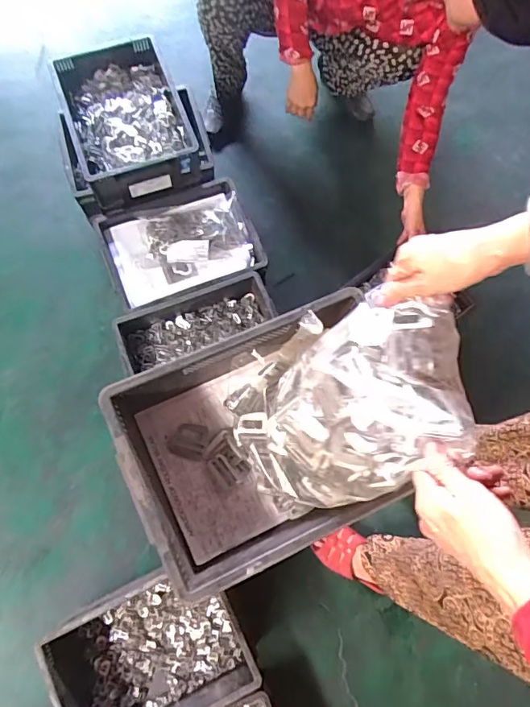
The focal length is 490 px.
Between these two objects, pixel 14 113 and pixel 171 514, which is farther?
pixel 14 113

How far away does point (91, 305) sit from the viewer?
1262mm

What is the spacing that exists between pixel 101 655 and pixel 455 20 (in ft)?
4.85

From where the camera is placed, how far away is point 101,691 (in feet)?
3.13

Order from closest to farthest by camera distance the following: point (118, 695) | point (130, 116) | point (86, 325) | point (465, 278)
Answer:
point (465, 278)
point (118, 695)
point (130, 116)
point (86, 325)

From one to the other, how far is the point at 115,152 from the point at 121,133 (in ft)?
0.15

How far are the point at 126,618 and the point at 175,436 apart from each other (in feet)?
1.88

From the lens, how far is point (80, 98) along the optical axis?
1083mm

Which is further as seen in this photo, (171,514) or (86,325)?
(86,325)

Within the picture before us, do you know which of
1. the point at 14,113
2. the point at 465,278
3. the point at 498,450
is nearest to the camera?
the point at 465,278

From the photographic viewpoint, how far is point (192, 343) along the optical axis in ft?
3.57

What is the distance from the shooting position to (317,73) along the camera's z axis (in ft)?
4.54

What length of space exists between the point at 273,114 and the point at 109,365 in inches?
34.80

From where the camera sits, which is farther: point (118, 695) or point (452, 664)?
point (452, 664)

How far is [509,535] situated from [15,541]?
1141mm

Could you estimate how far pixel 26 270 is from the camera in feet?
4.36

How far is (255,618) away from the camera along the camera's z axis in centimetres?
107.0

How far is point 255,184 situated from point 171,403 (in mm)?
867

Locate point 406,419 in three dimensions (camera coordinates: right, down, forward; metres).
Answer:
(0.121, 0.056, 0.419)

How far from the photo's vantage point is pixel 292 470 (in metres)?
0.57

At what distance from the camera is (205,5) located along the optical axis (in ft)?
3.44

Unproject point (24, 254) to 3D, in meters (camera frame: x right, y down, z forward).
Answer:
(-0.661, -0.271, 1.344)

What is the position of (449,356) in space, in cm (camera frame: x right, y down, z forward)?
(17.5, 0.3, 46.3)
